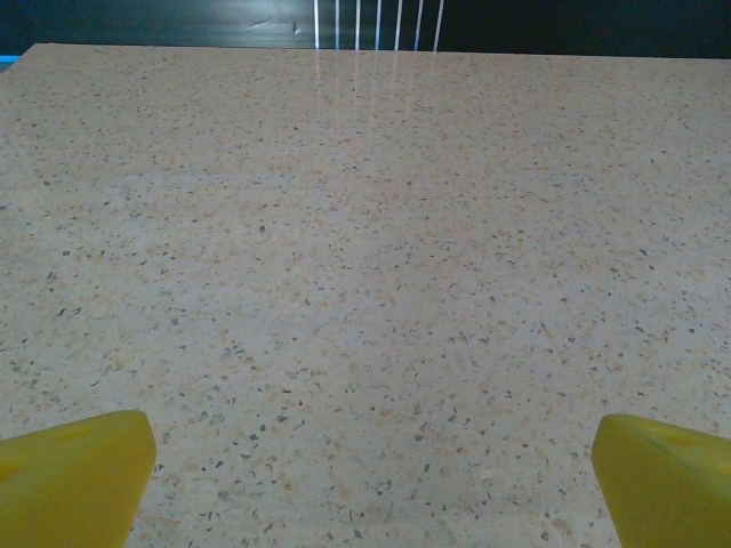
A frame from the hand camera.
The surface at (577, 309) appears at a camera distance of 21.6 centimeters.
The surface at (230, 377) appears at a camera distance of 18.4 centimeters.
The surface at (83, 34) appears at a camera distance of 39.2 centimeters.
The surface at (596, 155) appears at a camera distance of 30.9 centimeters.
The surface at (175, 260) appears at a camera distance of 22.6 centimeters.
The surface at (345, 239) appears at a camera distance of 24.2 centimeters.
